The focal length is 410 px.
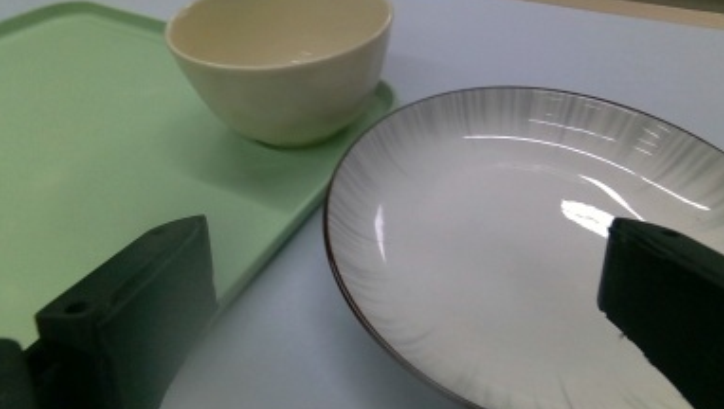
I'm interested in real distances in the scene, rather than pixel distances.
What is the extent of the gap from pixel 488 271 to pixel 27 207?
0.779 feet

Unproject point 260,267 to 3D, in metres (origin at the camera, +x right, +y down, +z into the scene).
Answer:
(-0.044, 0.028, 0.180)

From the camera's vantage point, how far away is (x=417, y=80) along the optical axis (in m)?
0.293

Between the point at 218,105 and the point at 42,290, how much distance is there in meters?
0.115

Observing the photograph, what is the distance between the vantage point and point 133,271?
6.8 centimetres

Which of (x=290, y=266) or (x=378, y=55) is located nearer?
(x=290, y=266)

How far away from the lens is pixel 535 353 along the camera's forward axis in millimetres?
154

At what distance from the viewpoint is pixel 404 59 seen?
0.316m

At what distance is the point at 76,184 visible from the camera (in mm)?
230

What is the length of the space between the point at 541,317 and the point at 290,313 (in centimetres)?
10.2

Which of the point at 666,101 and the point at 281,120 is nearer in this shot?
the point at 281,120

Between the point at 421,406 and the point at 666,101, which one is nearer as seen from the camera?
the point at 421,406

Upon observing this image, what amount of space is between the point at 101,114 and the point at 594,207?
12.00 inches

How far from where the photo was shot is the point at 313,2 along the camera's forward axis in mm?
266

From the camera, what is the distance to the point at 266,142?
23.2 cm

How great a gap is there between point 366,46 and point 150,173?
140 millimetres

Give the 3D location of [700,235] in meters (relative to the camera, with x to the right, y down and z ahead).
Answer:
(0.148, 0.014, 0.176)

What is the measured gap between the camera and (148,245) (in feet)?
0.250

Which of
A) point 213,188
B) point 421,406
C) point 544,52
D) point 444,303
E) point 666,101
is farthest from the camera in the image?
point 544,52

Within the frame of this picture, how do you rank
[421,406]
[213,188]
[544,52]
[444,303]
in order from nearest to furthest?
[421,406] < [444,303] < [213,188] < [544,52]

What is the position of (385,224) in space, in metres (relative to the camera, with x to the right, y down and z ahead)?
(0.011, 0.009, 0.192)

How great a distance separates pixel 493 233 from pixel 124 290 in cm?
16.2

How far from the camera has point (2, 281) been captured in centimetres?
18.8
